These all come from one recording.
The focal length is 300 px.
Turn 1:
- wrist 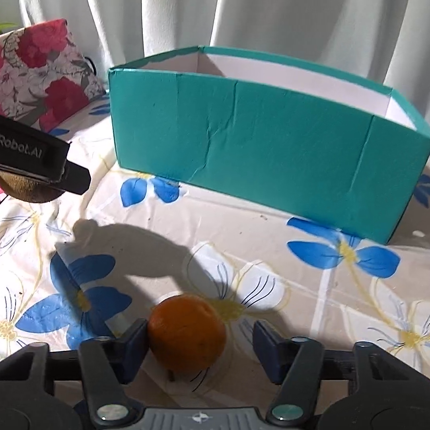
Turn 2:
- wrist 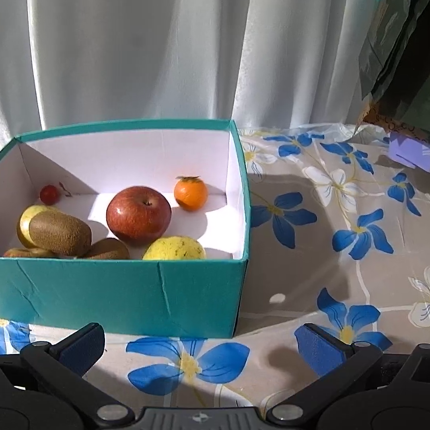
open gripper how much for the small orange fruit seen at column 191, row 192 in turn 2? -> I'd estimate 0.042 meters.
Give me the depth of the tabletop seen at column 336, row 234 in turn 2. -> 0.344 meters.
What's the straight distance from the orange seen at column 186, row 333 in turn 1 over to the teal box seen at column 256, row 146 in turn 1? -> The distance is about 0.168 meters.
